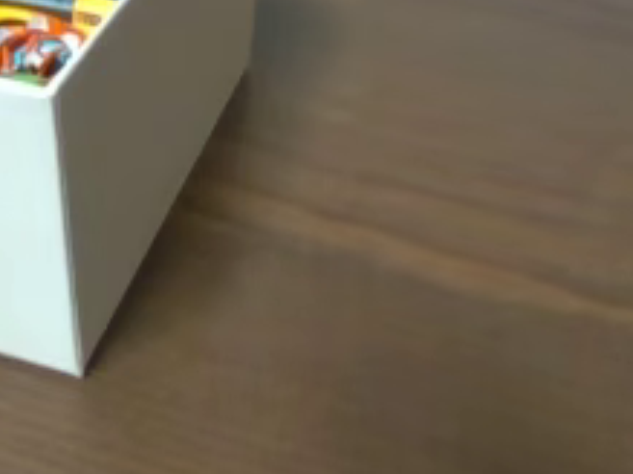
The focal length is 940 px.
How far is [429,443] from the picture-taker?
0.275 meters

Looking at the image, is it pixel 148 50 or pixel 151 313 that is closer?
pixel 148 50

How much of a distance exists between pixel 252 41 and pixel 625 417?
22.9cm

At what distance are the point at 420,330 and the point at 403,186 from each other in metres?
0.073

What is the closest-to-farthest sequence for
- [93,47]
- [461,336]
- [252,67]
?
[93,47]
[461,336]
[252,67]

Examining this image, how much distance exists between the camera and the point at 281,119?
38.3 centimetres

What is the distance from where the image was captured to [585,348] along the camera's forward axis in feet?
1.021

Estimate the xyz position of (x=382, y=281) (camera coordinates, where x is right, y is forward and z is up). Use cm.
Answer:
(2.1, 32.2, -1.6)

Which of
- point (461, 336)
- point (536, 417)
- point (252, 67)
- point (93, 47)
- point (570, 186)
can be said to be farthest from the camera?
point (252, 67)

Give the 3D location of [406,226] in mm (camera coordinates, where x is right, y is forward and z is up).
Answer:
(31, 344, 3)

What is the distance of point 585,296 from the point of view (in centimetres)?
33.0

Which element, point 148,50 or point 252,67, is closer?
point 148,50

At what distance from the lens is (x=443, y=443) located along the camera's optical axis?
10.86 inches

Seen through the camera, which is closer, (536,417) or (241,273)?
(536,417)

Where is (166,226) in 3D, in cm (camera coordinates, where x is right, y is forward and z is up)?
(-5.3, 32.8, 0.3)

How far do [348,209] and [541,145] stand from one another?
9.2 centimetres

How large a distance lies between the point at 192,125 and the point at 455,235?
0.101 m

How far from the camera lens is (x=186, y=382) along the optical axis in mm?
279

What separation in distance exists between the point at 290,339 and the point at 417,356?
0.132 feet

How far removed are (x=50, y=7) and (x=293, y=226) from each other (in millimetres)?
119

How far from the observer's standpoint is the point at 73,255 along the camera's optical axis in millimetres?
241

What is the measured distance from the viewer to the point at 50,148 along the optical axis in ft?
0.697

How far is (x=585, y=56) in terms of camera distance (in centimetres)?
44.6
